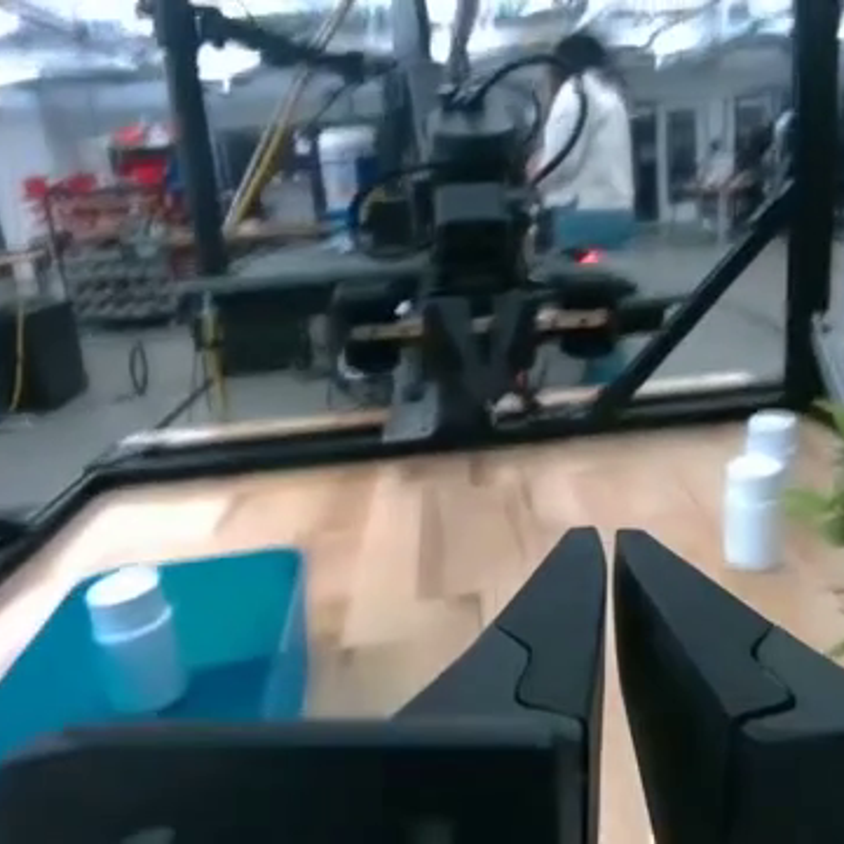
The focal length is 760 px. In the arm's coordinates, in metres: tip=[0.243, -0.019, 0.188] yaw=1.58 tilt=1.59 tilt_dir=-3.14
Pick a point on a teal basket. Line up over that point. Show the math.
Teal basket: pixel (237, 596)
Spot straight below the gripper: below the image
Error right in the image ≈ -0.196 m
Error up in the image ≈ 0.289 m
Image right, in the arm's axes = (cos(yaw), sin(yaw)) = (cos(1.58), sin(1.58)) = (-0.009, 1.000)
Image up, in the arm's axes = (-sin(yaw), cos(yaw)) = (-1.000, -0.009)
Move = error right × image right + error up × image up = -0.196 × (-0.009, 1.000) + 0.289 × (-1.000, -0.009) = (-0.287, -0.199) m
Target = tip + move = (0.243, -0.019) + (-0.287, -0.199) = (-0.044, -0.218) m
Distance to move = √((-0.287)² + (-0.199)²) = 0.349 m
Already lined up (within 0.02 m)? 0.349 ≥ 0.02, so no
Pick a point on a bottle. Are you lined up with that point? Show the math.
Bottle: pixel (144, 676)
Spot straight below the gripper: below the image
Error right in the image ≈ -0.236 m
Error up in the image ≈ 0.245 m
Image right, in the arm's axes = (cos(yaw), sin(yaw)) = (cos(1.58), sin(1.58)) = (-0.009, 1.000)
Image up, in the arm's axes = (-sin(yaw), cos(yaw)) = (-1.000, -0.009)
Move = error right × image right + error up × image up = -0.236 × (-0.009, 1.000) + 0.245 × (-1.000, -0.009) = (-0.243, -0.238) m
Target = tip + move = (0.243, -0.019) + (-0.243, -0.238) = (0.000, -0.257) m
Distance to move = √((-0.243)² + (-0.238)²) = 0.340 m
Lined up (within 0.02 m)? 0.340 ≥ 0.02, so no
